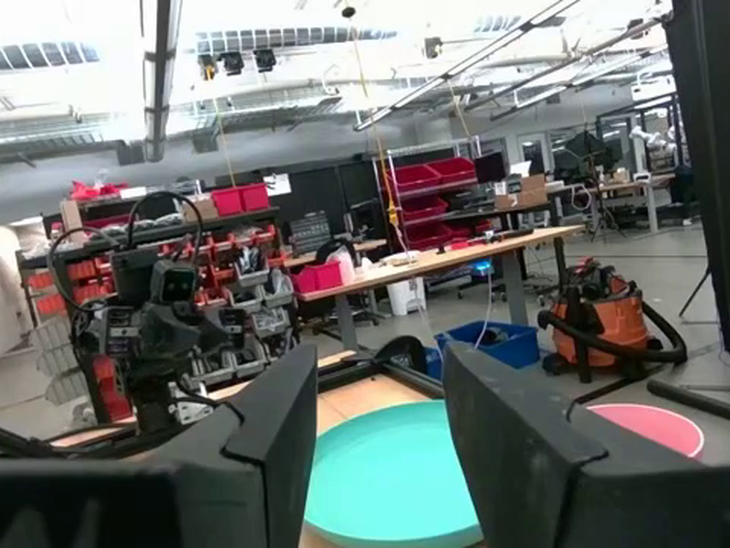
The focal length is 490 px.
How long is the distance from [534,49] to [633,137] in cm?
150.5

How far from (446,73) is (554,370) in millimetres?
3725

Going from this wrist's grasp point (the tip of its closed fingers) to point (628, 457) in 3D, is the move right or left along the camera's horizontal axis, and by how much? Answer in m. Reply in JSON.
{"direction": "right", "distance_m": 0.029}

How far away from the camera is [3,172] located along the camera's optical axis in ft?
16.591

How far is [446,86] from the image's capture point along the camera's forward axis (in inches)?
220.61

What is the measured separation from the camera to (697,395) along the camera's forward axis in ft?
7.384

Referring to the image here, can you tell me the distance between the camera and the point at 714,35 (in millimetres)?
2072

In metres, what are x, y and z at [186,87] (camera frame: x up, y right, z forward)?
(1.785, -1.715, 4.619)

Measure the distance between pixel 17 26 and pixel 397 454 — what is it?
4270mm

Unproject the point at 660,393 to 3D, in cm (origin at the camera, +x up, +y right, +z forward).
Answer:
(-55.7, 137.3, 237.8)

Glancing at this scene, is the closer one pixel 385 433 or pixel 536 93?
pixel 385 433

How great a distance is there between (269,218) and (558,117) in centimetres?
470.2

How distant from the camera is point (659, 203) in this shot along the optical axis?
19.366 feet

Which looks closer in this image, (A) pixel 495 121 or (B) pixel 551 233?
(B) pixel 551 233

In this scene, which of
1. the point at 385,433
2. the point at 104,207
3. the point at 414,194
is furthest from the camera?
the point at 414,194

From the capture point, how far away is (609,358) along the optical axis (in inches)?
104.97

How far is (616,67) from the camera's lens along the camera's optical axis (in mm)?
5809

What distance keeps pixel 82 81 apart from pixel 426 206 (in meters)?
3.460

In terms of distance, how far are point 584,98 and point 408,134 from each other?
2160 mm

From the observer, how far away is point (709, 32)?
2.095 metres

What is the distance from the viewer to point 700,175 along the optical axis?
234.7 centimetres

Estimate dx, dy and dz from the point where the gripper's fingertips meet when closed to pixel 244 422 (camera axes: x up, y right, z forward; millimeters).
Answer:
(-1, -20, -42)

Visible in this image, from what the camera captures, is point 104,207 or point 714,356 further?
point 104,207

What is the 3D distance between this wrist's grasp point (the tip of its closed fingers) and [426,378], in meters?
0.629

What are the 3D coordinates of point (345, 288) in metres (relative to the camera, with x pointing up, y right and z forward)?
(-0.073, -0.101, 2.505)

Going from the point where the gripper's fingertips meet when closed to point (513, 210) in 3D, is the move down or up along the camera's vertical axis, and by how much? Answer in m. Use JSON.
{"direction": "up", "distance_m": 0.527}

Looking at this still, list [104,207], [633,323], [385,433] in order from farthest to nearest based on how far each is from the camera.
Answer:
1. [104,207]
2. [633,323]
3. [385,433]
